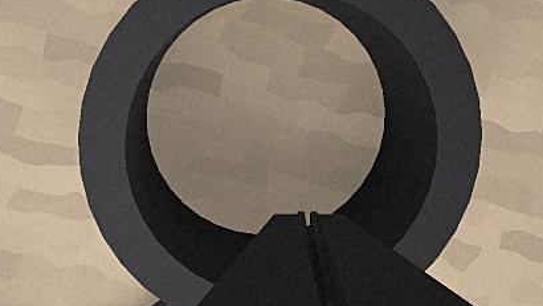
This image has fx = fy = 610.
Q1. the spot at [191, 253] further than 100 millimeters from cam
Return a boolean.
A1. True

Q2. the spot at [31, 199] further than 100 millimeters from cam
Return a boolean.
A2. True

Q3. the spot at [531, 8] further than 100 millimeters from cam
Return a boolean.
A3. True

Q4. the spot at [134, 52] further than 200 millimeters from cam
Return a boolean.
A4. False

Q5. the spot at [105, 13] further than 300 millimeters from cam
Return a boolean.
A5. False

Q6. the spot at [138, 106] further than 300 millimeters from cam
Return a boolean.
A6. False

